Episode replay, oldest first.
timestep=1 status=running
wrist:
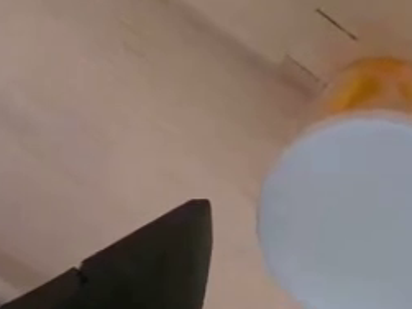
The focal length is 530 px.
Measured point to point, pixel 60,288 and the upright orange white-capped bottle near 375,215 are 0.053 m apart.
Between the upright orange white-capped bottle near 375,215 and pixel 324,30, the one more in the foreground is the upright orange white-capped bottle near 375,215.
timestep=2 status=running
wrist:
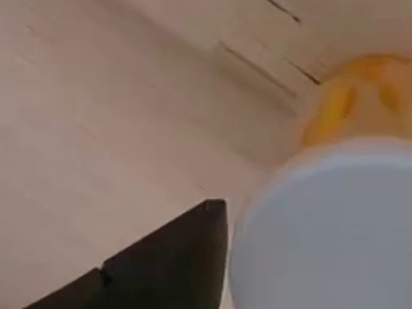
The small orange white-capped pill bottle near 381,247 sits 0.074 m from the camera.
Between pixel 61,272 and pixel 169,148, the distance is 0.063 m.
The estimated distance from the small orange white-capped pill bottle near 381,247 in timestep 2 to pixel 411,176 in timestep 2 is 0.011 m.
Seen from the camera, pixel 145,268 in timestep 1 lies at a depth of 0.077 m.
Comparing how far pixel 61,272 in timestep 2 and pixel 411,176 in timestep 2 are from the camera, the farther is pixel 61,272 in timestep 2.
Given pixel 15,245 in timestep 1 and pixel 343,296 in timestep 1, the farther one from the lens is pixel 15,245 in timestep 1.
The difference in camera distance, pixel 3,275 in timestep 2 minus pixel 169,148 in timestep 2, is 0.042 m.
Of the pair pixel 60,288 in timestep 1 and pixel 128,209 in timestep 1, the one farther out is pixel 128,209 in timestep 1.
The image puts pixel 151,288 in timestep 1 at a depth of 0.079 m.
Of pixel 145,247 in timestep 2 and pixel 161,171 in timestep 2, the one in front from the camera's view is pixel 145,247 in timestep 2.
